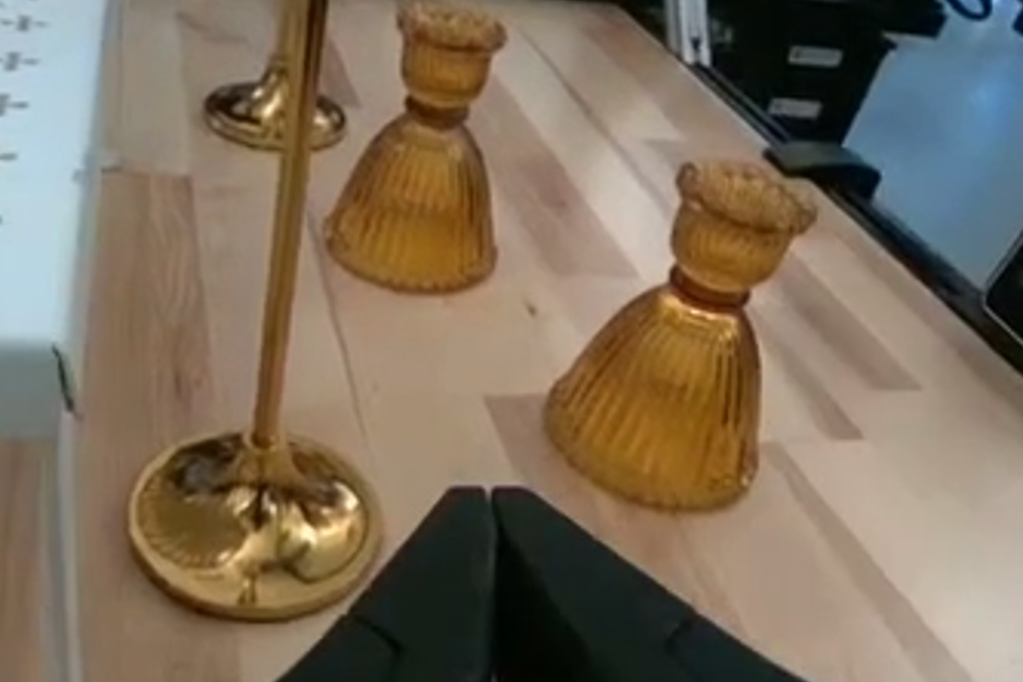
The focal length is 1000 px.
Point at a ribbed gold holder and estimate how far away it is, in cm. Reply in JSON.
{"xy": [652, 403], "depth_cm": 31.0}
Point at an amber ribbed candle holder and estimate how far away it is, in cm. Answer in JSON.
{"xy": [407, 228], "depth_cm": 39.7}
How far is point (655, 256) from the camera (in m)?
0.453
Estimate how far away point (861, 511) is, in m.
0.331
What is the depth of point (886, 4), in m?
0.836
